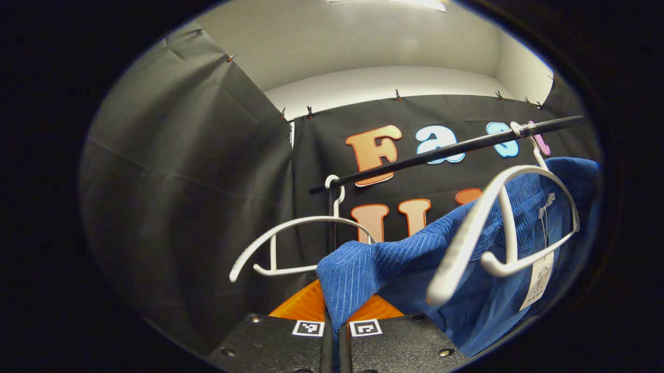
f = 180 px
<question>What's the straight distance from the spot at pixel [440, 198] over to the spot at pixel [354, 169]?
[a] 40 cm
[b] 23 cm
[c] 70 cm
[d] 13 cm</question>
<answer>a</answer>
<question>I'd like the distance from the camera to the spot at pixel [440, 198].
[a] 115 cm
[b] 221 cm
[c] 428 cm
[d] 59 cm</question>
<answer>d</answer>
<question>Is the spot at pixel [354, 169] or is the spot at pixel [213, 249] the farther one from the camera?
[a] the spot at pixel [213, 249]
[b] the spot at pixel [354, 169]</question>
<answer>b</answer>
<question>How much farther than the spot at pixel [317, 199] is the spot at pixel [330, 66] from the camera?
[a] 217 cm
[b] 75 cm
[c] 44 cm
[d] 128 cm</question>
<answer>b</answer>
